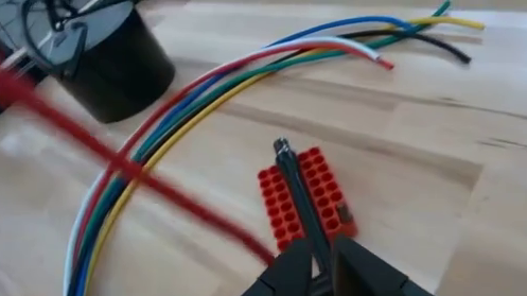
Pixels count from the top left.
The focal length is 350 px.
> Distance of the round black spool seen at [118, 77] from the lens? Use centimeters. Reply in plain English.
The distance from the camera to the round black spool seen at [118, 77] is 32.1 cm.
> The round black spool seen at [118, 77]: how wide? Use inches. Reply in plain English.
Measured across, the round black spool seen at [118, 77] comes to 3.7 in.
